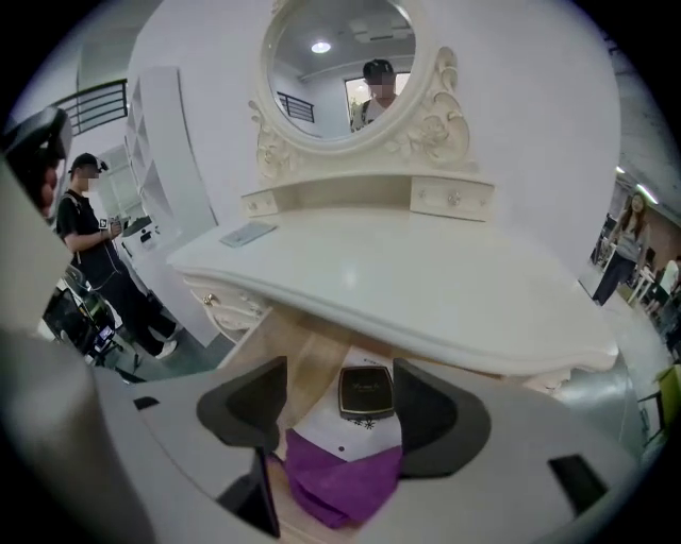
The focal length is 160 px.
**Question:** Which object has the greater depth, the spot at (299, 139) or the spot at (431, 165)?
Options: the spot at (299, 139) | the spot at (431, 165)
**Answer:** the spot at (299, 139)

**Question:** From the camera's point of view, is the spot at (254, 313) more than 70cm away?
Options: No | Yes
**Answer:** No

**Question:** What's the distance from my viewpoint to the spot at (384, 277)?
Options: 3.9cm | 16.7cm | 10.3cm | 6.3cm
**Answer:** 16.7cm

